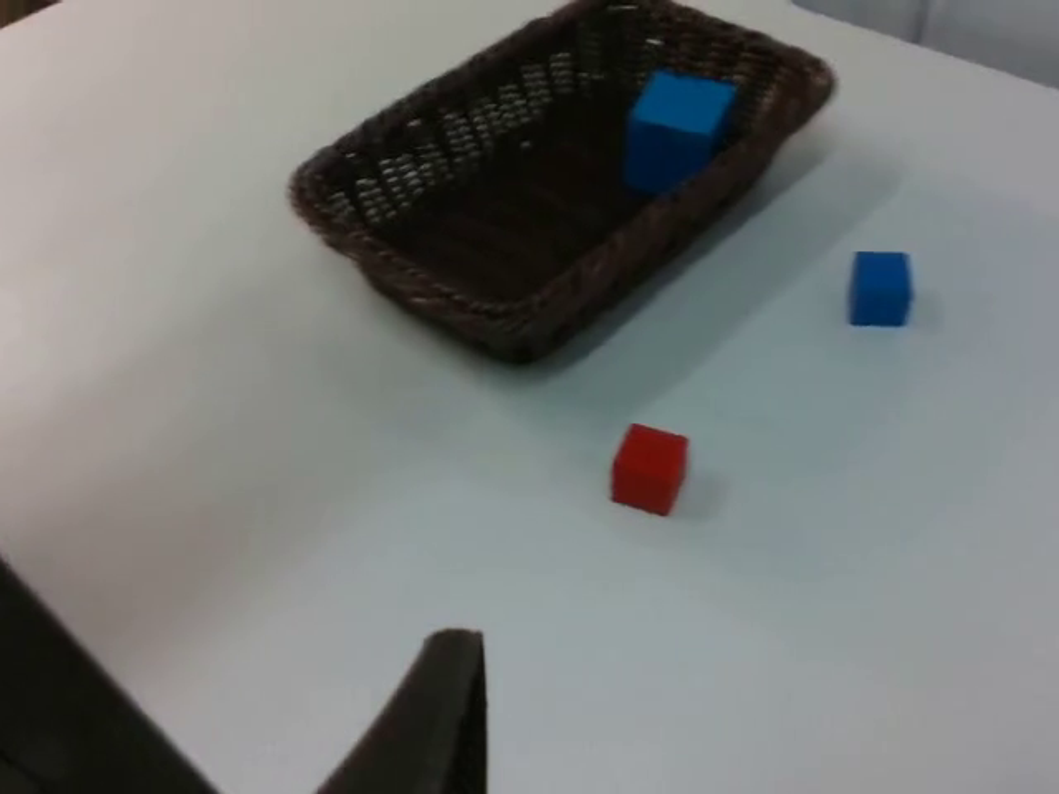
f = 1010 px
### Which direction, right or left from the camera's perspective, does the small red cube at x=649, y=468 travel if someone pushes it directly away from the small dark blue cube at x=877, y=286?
left

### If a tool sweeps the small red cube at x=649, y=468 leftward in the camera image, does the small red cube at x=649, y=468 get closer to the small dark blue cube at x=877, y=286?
no

